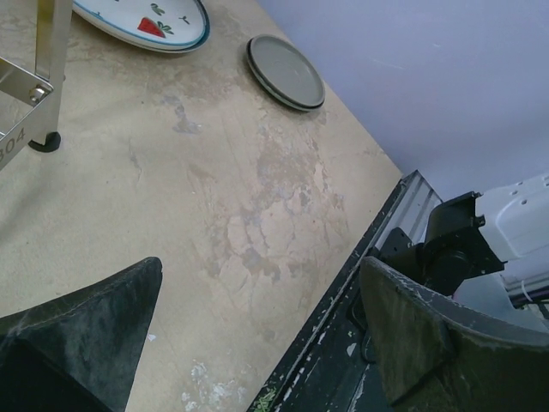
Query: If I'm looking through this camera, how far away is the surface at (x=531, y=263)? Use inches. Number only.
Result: 24.1
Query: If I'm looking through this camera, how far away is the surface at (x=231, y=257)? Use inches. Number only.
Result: 13.1
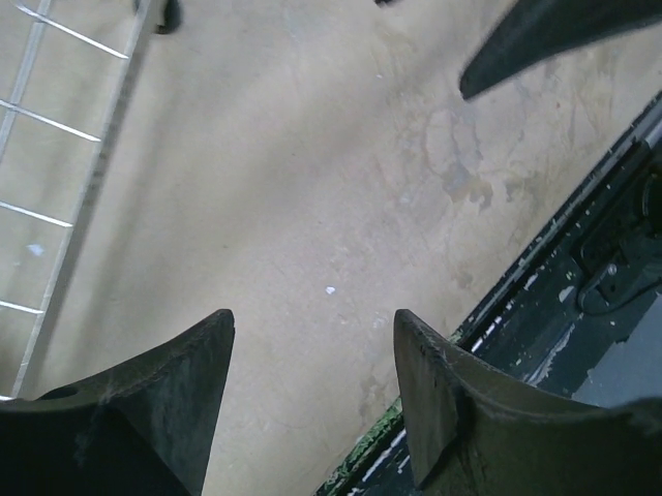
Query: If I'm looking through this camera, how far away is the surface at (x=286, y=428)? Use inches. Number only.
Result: 10.4
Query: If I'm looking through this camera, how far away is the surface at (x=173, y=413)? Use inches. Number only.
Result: 3.6
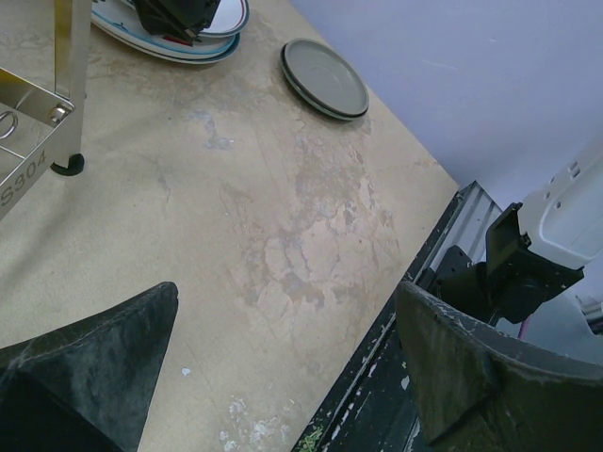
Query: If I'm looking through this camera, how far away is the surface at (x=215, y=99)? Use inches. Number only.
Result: 16.3
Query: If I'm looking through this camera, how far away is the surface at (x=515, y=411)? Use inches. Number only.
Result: 2.6
